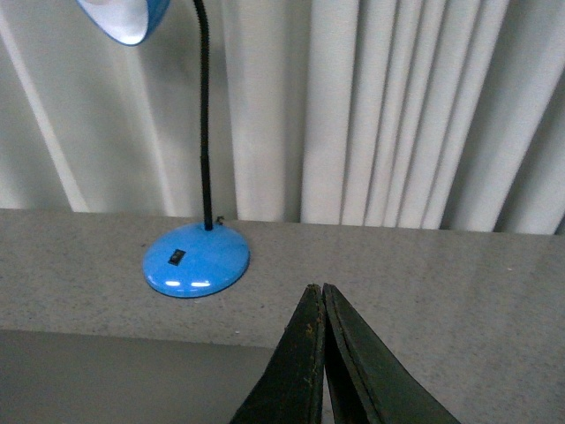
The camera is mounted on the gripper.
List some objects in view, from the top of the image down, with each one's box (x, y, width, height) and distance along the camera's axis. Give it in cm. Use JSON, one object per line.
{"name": "white curtain", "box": [0, 0, 565, 234], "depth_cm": 43.5}
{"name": "blue desk lamp", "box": [77, 0, 173, 298], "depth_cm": 44.4}

